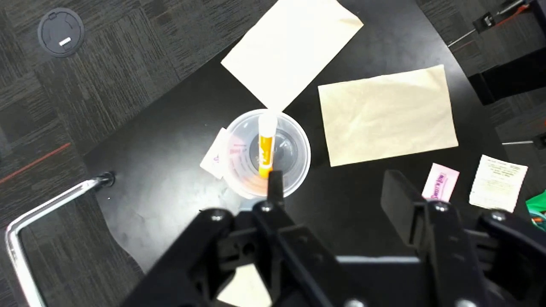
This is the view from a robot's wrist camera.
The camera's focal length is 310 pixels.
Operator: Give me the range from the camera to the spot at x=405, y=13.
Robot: The depth is 403 millimeters.
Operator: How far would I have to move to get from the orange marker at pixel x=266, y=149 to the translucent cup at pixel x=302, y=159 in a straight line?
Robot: It comes to 45 millimeters.
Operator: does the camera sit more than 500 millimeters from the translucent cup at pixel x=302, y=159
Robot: no
